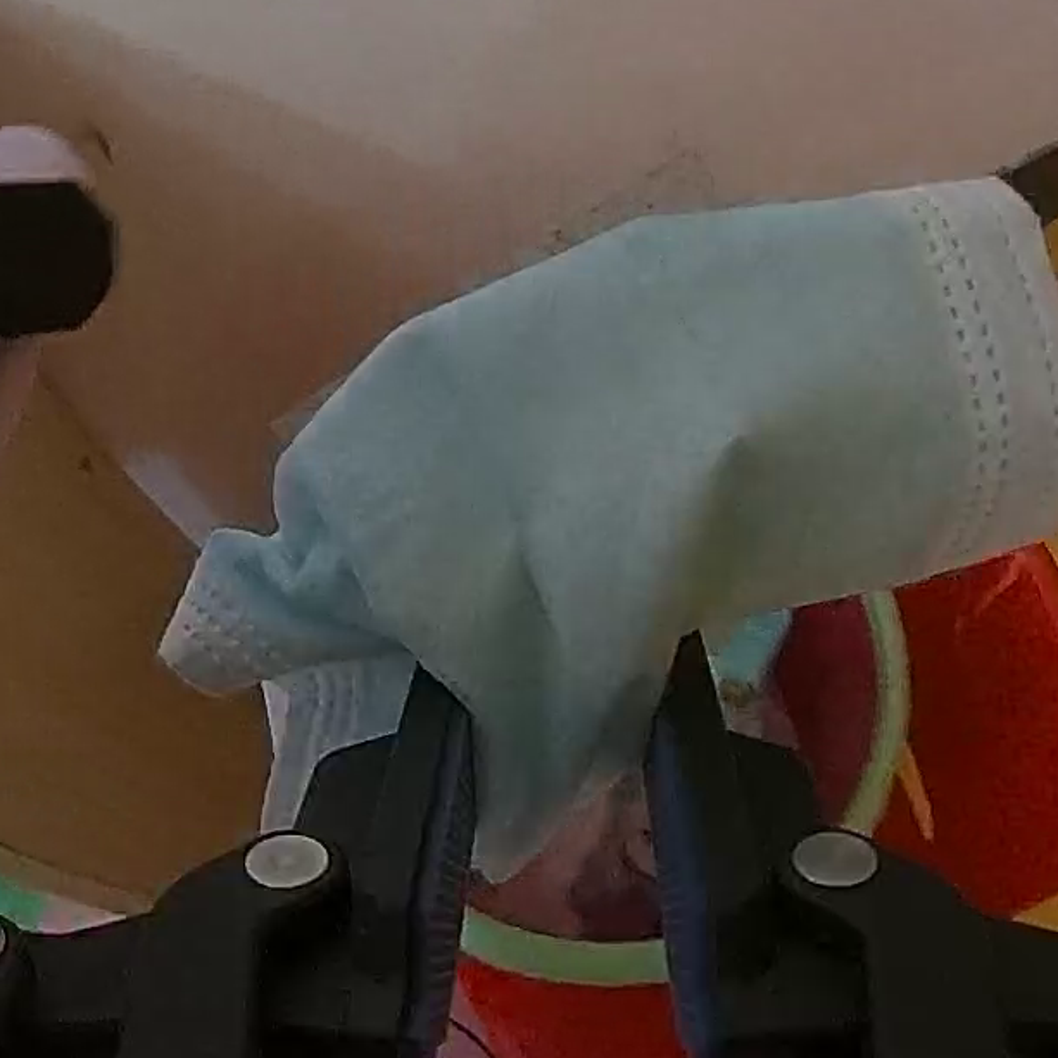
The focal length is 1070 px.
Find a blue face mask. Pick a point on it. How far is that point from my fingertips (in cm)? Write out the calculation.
Where the fingertips would meet: pixel (580, 677), depth ≈ 12.9 cm
Blue face mask: pixel (673, 420), depth ≈ 11.1 cm
Ahead = object depth − fingertip depth = 11.1 − 12.9 = -1.8 cm
Right of the fingertips ≈ 1.0 cm
Down from the fingertips ≈ -3.3 cm
Total distance = √(ahead² + right² + down²) = √((-1.8)² + 1.0² + (-3.3)²) = 3.9 cm
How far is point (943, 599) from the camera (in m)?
0.453
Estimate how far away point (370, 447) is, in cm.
11.9
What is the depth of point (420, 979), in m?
0.071
